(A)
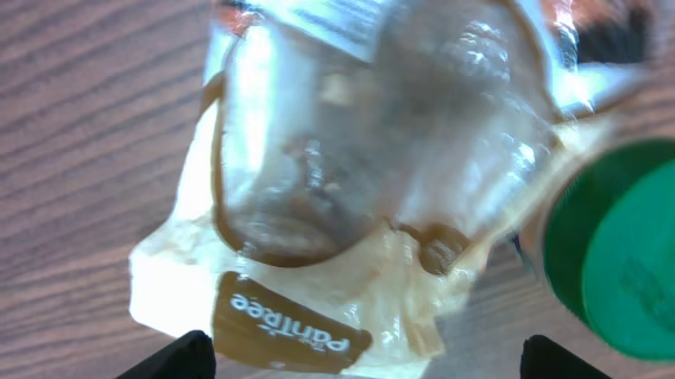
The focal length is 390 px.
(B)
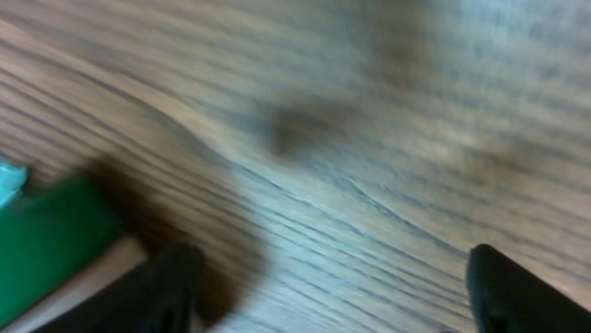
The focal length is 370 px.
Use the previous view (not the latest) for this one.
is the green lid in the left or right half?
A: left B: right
B
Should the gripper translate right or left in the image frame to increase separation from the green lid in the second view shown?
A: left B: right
B
